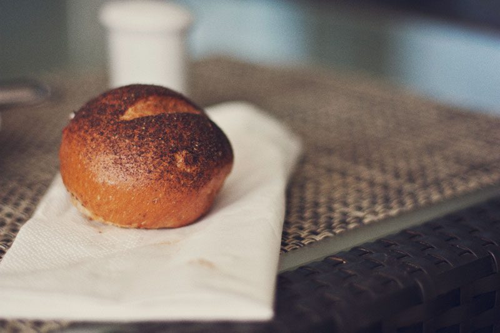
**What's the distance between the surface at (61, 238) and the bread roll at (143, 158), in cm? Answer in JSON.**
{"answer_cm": 5.9}

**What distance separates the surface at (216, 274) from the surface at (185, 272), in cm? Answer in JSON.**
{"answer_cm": 1.4}

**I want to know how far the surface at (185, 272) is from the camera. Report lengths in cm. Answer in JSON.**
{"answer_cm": 40.4}

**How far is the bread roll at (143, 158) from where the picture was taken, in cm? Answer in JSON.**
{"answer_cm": 45.1}

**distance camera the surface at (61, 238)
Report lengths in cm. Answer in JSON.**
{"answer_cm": 45.2}

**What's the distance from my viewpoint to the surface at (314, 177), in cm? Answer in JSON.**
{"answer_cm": 57.4}

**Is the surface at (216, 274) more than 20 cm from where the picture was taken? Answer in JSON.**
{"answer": true}

